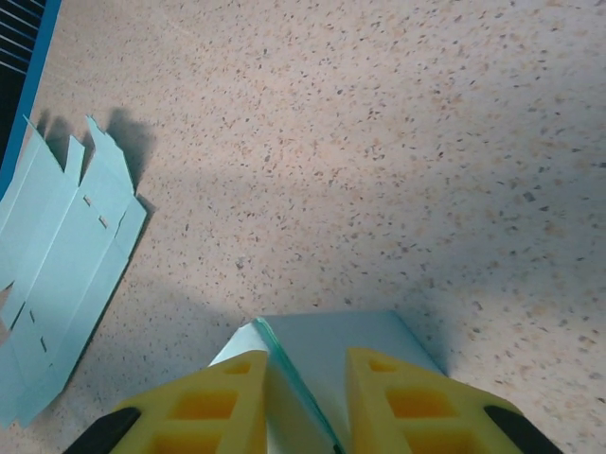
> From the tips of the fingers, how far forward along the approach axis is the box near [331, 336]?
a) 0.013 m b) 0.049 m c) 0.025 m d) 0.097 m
c)
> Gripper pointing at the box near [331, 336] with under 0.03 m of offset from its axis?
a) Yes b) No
a)
